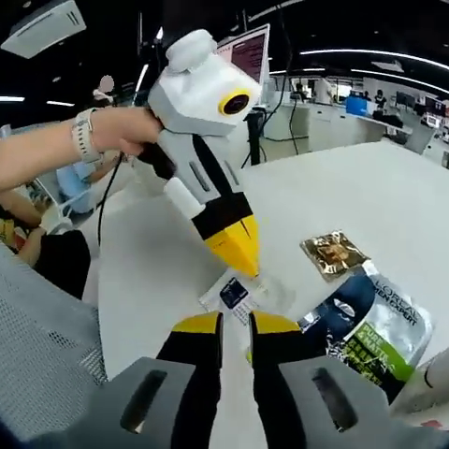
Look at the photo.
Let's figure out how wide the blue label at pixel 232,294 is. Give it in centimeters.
The width of the blue label at pixel 232,294 is 2.3 cm.
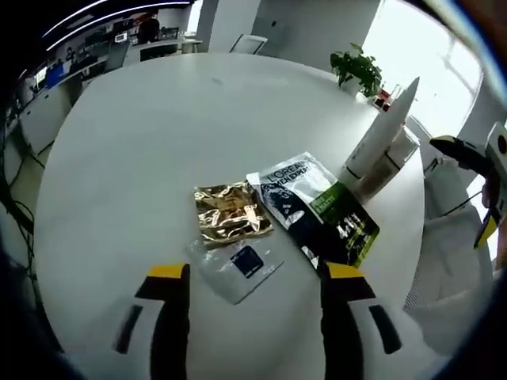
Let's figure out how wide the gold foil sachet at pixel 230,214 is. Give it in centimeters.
The width of the gold foil sachet at pixel 230,214 is 5.9 cm.
